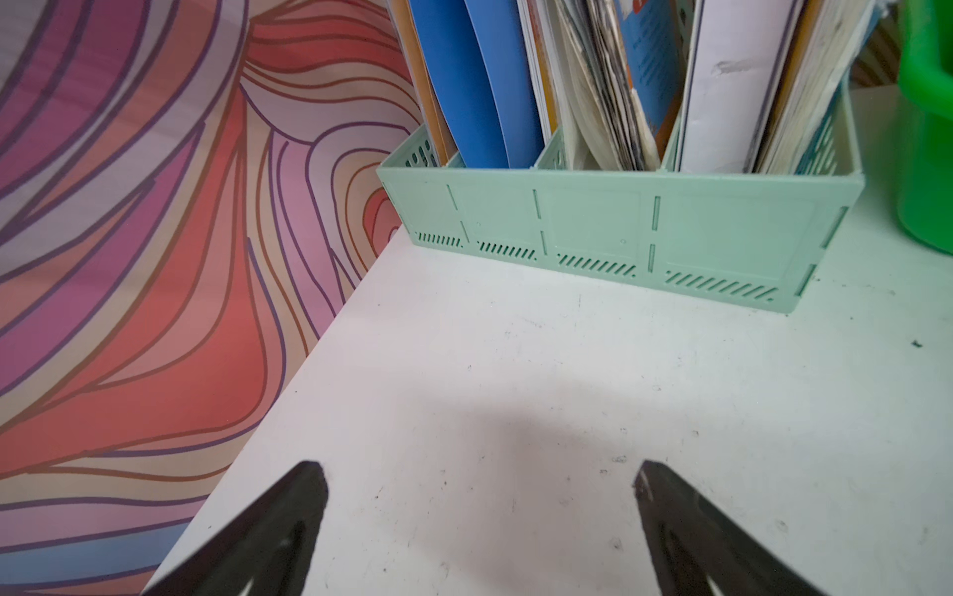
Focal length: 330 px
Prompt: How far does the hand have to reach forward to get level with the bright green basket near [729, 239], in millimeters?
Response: About 125 millimeters.

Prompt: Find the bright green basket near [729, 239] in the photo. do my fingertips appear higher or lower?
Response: Lower.

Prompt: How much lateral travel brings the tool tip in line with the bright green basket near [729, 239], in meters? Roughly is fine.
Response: Right by 0.15 meters.

